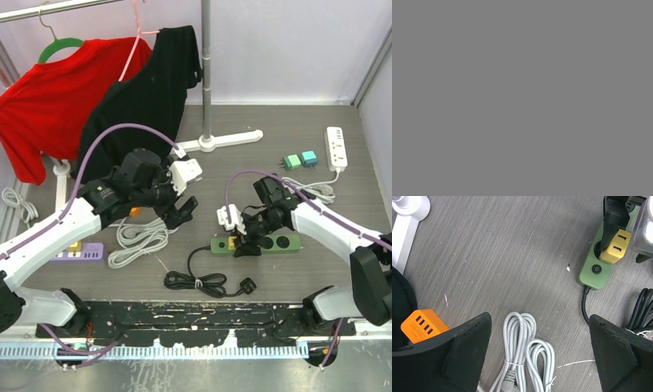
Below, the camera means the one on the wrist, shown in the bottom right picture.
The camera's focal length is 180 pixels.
Laterally, the strip located at [594, 271] lies away from the gripper tips by 91 millimeters to the right.
Measured sideways from the fingers, the position of the orange charger located at [423, 324] is 204 millimeters to the left.
To reach the plug located at [615, 246], the hand has to go right.
Projected onto the approach axis, the distance from the fingertips to the plug located at [615, 246] comes to 132 millimeters.
Measured along the approach axis, the fingertips are short of the orange charger located at [423, 324] by 74 millimeters.
